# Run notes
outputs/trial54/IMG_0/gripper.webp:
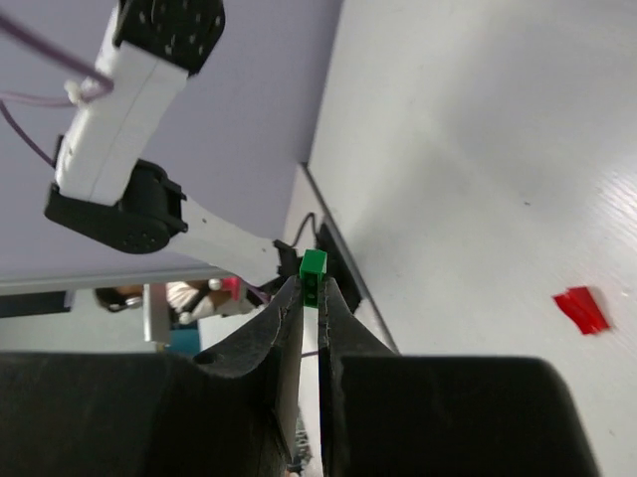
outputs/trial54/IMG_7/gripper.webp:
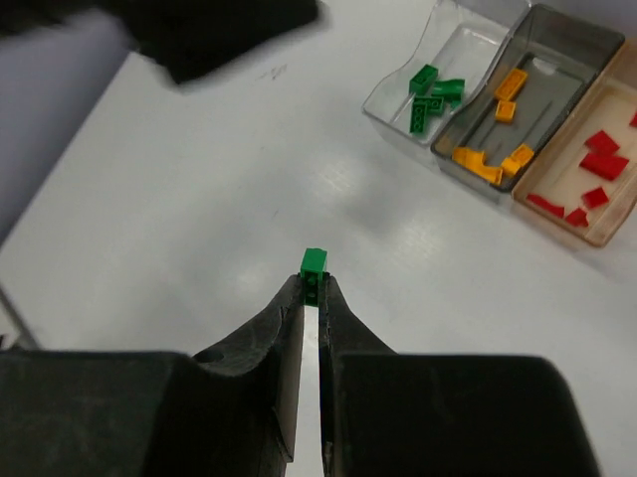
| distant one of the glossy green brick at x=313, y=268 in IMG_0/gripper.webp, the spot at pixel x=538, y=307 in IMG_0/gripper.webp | spot at pixel x=538, y=307 in IMG_0/gripper.webp |
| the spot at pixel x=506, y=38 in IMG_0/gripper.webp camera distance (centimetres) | 33.8 |
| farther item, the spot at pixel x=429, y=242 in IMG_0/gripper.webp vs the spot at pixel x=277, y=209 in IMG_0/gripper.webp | spot at pixel x=277, y=209 in IMG_0/gripper.webp |
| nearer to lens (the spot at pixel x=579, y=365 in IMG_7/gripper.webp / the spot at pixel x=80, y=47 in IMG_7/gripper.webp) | spot at pixel x=579, y=365 in IMG_7/gripper.webp |
